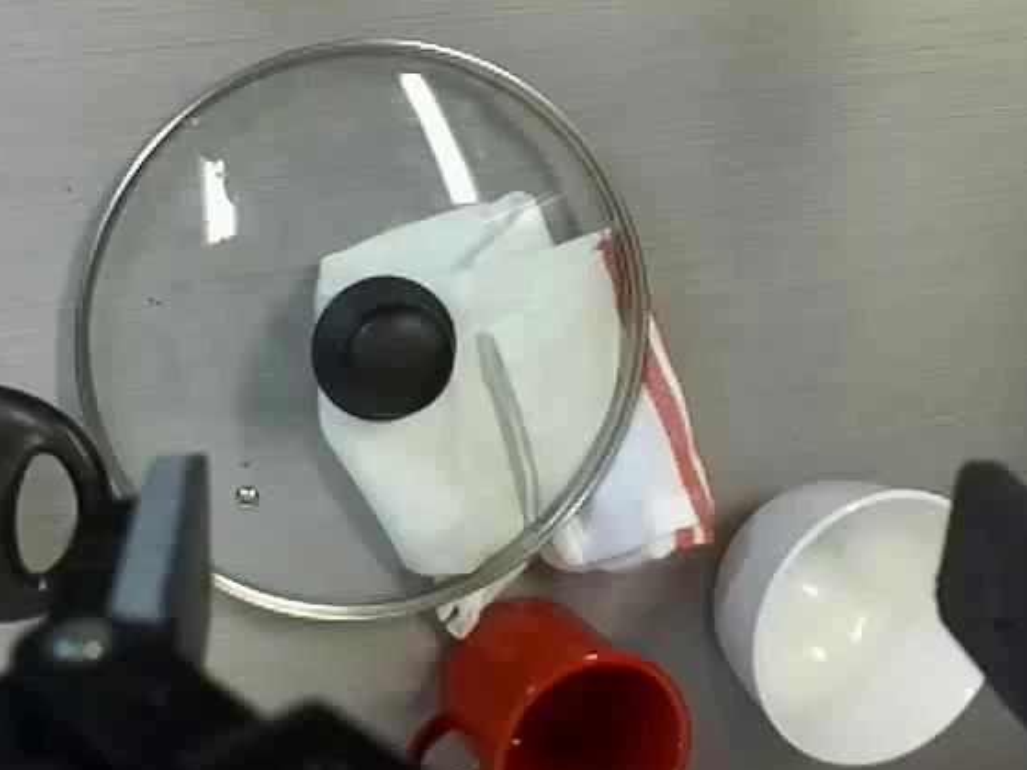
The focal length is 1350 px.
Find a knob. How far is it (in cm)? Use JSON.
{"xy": [386, 348], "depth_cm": 53.4}
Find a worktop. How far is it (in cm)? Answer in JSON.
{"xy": [849, 61], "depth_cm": 61.7}
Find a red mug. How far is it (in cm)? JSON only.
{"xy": [530, 684], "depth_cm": 56.1}
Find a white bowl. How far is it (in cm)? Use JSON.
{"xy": [842, 629], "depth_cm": 64.4}
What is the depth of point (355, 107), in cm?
56.4
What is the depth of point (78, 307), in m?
0.547
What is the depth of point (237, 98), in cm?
55.0
